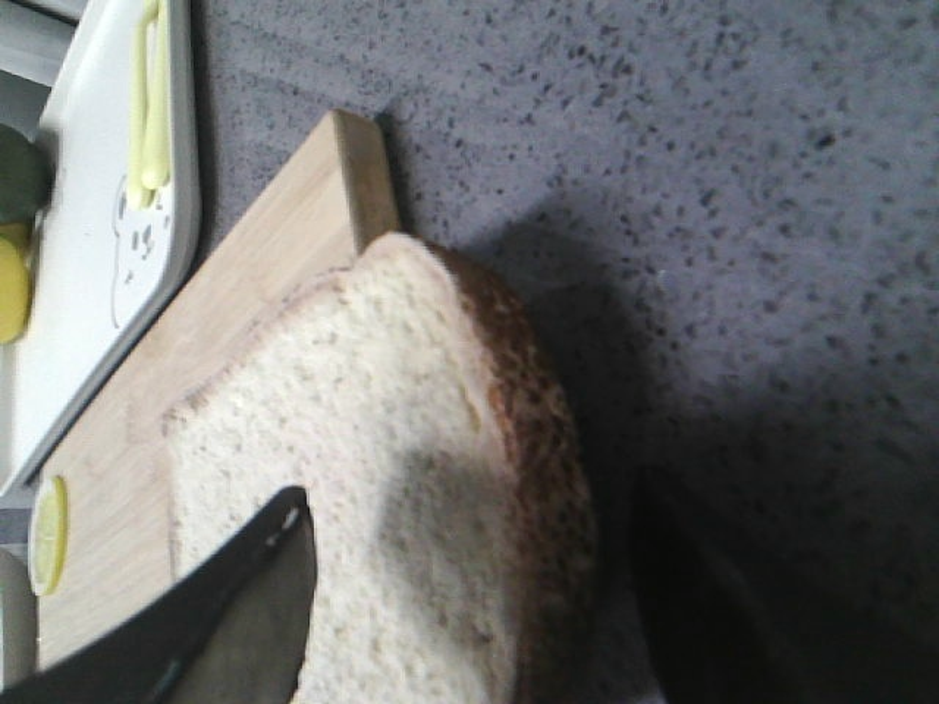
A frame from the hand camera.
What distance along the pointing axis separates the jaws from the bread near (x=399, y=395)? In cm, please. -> 2.4 cm.
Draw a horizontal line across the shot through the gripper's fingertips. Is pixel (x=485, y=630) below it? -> Yes.
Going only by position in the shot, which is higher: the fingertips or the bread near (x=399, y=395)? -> The bread near (x=399, y=395).
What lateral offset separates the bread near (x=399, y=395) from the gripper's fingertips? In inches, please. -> 0.6 in to the left.
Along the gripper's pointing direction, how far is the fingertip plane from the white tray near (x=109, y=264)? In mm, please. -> 293 mm.
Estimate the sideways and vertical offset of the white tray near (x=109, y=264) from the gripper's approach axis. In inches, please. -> 8.0 in to the left, 1.4 in down.
